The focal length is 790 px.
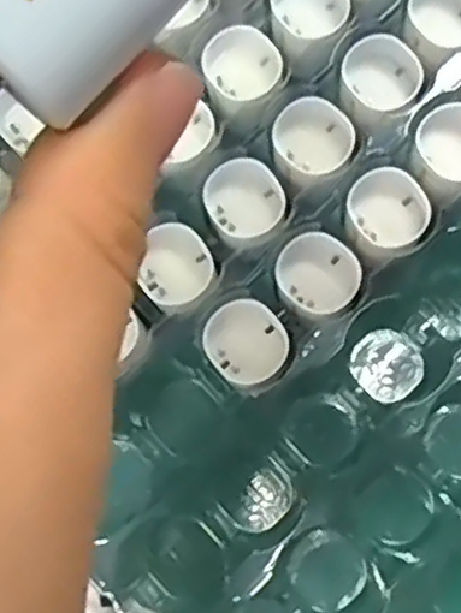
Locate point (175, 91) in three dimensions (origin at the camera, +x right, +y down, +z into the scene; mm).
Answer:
(-7, -27, 101)

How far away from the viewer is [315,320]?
0.29 metres

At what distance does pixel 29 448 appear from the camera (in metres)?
0.08

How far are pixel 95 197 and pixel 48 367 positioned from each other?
0.068ft

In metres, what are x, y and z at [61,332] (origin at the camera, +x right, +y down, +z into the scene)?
(-0.019, 0.003, 0.090)

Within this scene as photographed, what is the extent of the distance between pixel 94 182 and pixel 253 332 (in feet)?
0.68

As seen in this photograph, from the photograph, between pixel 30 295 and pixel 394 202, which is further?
pixel 394 202

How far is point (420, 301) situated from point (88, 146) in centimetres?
25.4

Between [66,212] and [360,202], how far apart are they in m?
0.22

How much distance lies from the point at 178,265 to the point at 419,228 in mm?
92

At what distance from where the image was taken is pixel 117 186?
3.76 inches

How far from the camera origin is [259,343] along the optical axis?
29.7 cm

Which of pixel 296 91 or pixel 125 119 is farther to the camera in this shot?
pixel 296 91

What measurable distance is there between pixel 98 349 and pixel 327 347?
0.21m

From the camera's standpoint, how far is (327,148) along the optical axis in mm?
310

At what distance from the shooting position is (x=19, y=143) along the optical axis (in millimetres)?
318

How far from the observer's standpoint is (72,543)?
0.09 m

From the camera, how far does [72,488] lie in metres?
0.09

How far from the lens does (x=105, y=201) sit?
9.5 centimetres

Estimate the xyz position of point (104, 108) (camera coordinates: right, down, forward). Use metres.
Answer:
(-0.015, -0.024, 0.096)

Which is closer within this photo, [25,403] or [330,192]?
[25,403]
